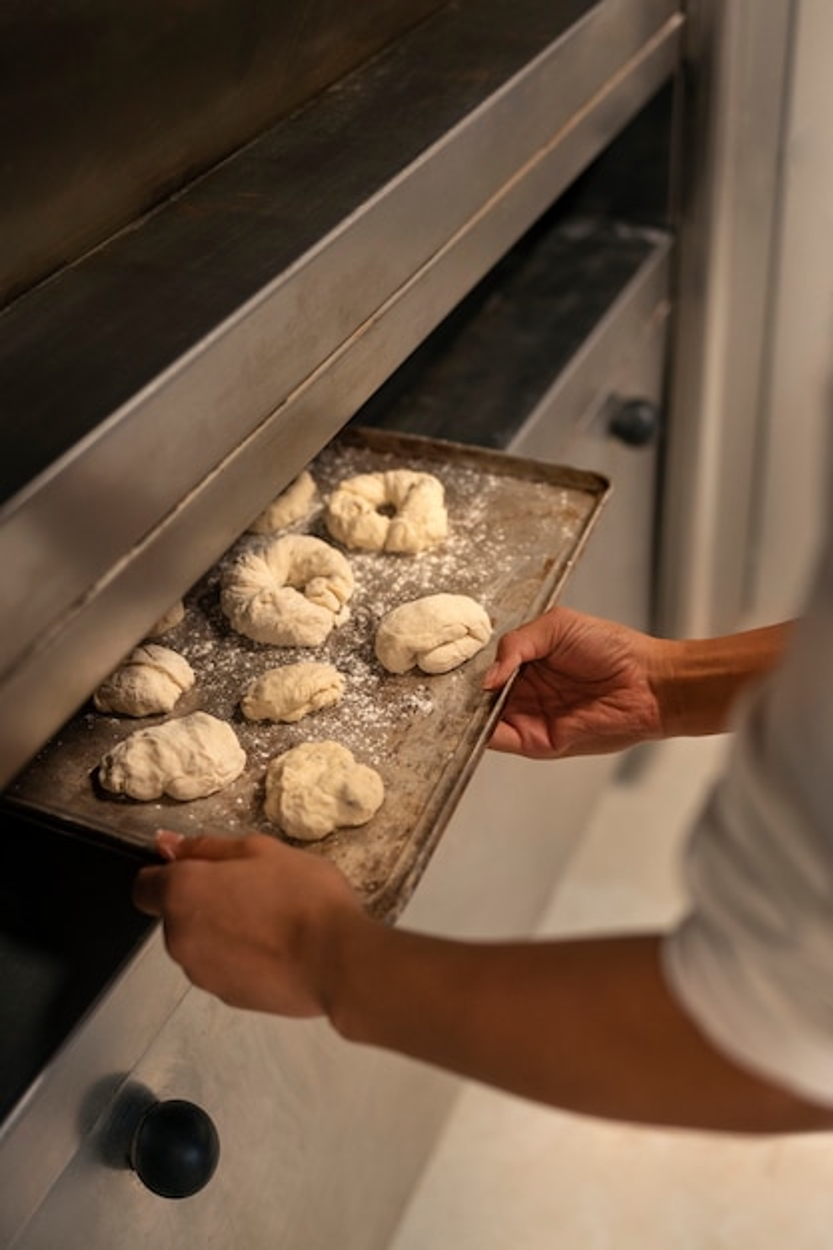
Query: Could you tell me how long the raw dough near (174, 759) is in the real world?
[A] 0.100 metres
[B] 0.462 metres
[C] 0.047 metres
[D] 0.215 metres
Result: [A] 0.100 metres
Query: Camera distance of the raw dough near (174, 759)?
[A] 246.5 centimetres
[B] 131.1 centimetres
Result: [B] 131.1 centimetres
